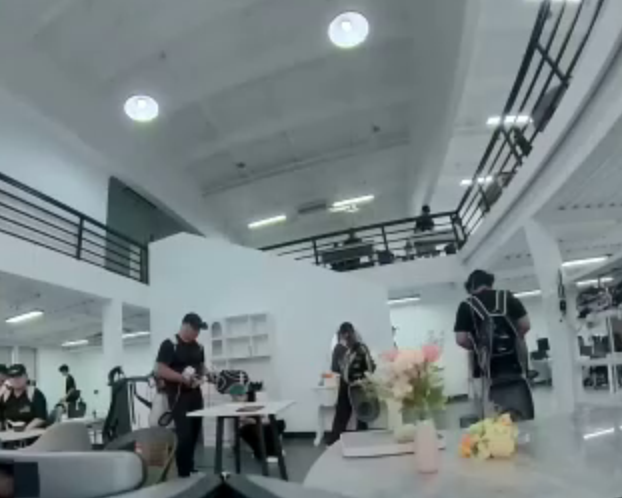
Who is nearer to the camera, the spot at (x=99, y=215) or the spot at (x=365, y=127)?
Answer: spot at (x=99, y=215)
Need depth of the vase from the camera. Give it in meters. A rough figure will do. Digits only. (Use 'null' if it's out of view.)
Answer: 0.6
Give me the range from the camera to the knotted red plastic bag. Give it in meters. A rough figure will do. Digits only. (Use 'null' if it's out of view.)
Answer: null
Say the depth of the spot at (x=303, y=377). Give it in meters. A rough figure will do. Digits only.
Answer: 3.8
